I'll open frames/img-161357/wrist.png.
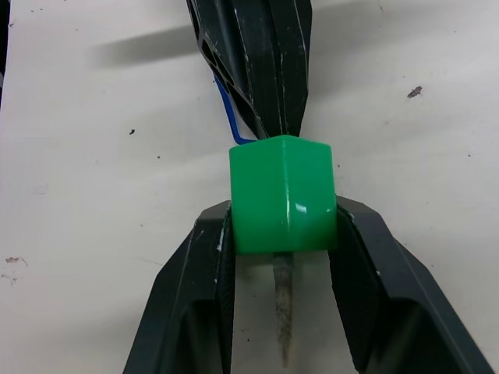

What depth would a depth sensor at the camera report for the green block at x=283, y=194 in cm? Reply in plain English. Looks like 7.5 cm.
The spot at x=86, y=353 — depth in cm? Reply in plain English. Maybe 8.5 cm.
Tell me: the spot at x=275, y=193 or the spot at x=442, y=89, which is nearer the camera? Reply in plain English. The spot at x=275, y=193 is the nearer one.
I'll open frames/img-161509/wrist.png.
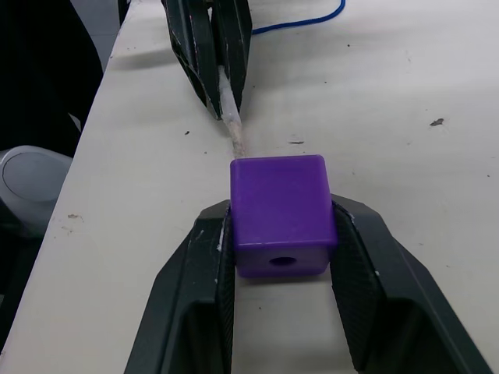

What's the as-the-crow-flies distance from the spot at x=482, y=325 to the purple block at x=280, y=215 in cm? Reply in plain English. Best guess: 6.3 cm.
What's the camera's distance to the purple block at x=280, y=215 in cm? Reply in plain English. The camera is 8.0 cm from the purple block at x=280, y=215.
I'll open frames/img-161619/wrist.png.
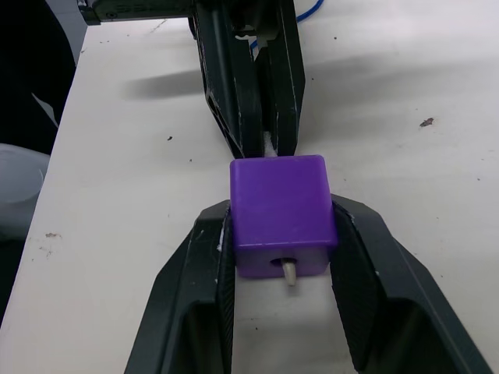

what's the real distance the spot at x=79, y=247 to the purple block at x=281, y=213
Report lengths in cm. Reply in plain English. About 7.3 cm.
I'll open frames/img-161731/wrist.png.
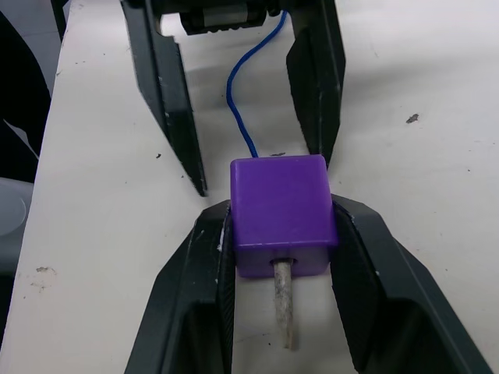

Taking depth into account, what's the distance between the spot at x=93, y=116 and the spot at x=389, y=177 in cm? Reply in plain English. Looks like 12.9 cm.
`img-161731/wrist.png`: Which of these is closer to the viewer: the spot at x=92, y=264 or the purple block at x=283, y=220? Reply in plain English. Looks like the purple block at x=283, y=220.
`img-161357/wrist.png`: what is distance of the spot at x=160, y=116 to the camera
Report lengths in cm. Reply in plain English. Around 11.3 cm.
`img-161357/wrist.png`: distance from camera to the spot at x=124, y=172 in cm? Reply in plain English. 10.6 cm or so.
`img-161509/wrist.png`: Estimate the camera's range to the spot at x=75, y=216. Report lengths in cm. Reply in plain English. 11.5 cm.
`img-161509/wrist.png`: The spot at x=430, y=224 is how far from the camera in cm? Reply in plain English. Close to 9.9 cm.
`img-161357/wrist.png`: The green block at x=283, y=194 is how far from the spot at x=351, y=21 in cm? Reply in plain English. About 9.2 cm, straight-line.
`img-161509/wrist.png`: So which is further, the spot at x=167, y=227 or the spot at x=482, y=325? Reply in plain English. The spot at x=167, y=227.
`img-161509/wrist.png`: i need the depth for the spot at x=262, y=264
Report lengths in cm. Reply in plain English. Somewhere near 8.5 cm.
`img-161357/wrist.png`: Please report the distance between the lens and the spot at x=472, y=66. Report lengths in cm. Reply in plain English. Its depth is about 11.5 cm.
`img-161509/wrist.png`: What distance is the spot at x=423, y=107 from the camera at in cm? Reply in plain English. About 13.1 cm.
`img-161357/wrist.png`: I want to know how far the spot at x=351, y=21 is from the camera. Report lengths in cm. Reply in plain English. The spot at x=351, y=21 sits about 12.4 cm away.
